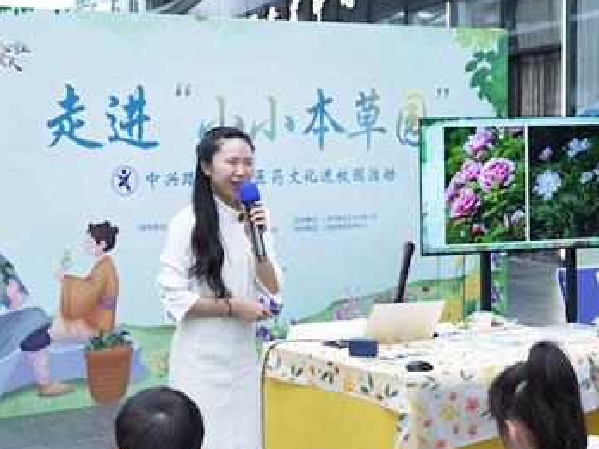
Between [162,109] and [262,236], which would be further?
[162,109]

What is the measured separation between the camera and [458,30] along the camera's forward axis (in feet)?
25.3

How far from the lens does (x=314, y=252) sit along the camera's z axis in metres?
7.03

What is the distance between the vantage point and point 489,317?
4383mm

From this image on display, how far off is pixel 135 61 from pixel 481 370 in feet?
11.2

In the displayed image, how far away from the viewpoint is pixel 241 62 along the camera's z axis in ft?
21.9

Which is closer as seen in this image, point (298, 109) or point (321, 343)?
point (321, 343)

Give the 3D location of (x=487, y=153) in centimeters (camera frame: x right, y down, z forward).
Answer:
(77, -29, 465)

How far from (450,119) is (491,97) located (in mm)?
3302

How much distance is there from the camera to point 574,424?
2345 millimetres

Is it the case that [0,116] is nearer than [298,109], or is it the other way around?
[0,116]

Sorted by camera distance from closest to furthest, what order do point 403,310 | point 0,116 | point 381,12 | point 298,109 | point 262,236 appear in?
1. point 262,236
2. point 403,310
3. point 0,116
4. point 298,109
5. point 381,12

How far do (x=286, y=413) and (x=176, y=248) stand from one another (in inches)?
37.5

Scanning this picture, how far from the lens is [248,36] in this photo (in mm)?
6707

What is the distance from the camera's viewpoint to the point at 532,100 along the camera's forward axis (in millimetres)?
12600

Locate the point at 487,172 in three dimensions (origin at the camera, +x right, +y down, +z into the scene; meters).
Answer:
(0.77, -0.21, 4.63)

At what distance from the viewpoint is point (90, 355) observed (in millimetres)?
6183

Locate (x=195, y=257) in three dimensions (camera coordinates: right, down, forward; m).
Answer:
(-0.32, 0.10, 3.34)

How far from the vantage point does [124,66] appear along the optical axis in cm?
625

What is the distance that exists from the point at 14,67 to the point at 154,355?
1.87 metres

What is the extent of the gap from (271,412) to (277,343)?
26 cm

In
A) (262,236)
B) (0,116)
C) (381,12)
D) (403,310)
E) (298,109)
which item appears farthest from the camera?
(381,12)

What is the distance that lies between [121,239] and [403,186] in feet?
6.78
